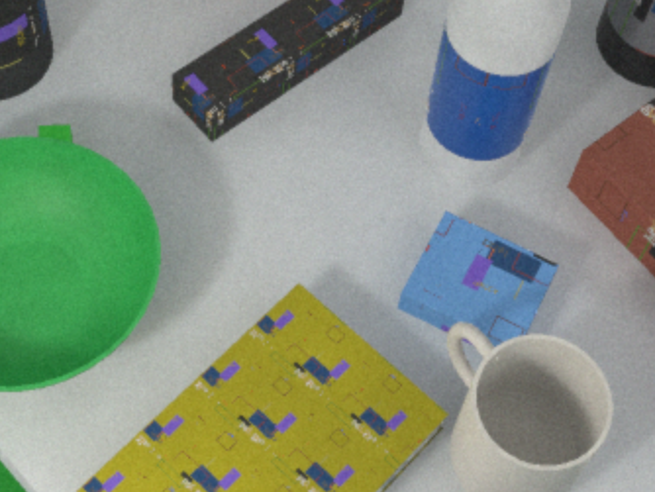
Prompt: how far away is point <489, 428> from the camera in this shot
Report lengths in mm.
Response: 932mm

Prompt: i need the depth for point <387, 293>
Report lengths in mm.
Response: 977mm

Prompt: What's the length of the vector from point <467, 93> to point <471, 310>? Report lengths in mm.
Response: 149mm

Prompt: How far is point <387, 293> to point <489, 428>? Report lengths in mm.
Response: 120mm

